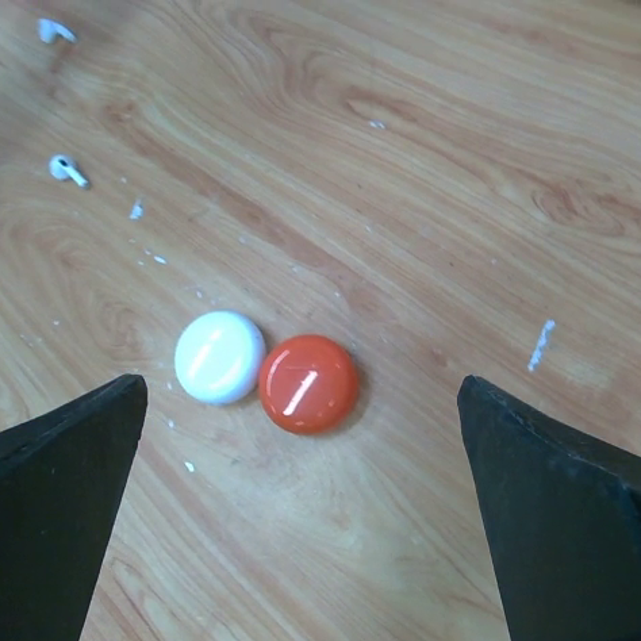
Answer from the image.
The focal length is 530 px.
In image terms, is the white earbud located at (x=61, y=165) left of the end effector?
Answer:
yes
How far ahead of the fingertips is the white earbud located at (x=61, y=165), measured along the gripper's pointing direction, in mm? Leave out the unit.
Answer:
223
